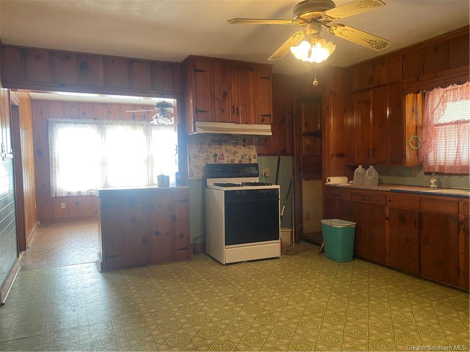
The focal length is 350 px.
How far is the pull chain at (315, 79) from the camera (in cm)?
257.0
